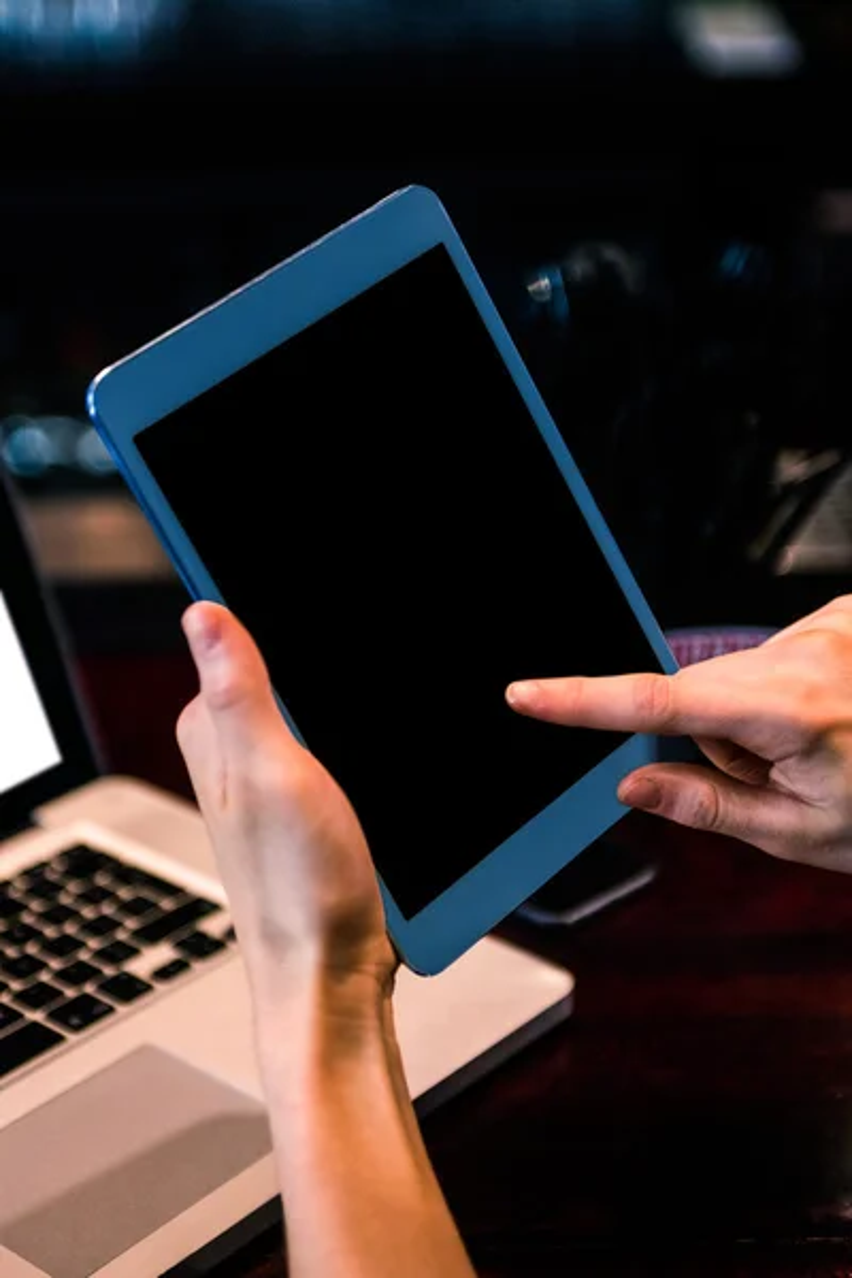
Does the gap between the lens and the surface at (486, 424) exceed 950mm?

No

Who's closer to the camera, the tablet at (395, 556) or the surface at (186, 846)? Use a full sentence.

The nearer to the camera, of the tablet at (395, 556) and the surface at (186, 846), is the tablet at (395, 556).

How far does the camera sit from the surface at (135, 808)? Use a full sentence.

The distance from the camera to the surface at (135, 808) is 90.9cm.

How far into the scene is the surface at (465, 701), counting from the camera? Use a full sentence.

In camera coordinates, the surface at (465, 701) has a depth of 72.3cm.

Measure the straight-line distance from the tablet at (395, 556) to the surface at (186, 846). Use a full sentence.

The distance of the tablet at (395, 556) from the surface at (186, 846) is about 20.8cm.

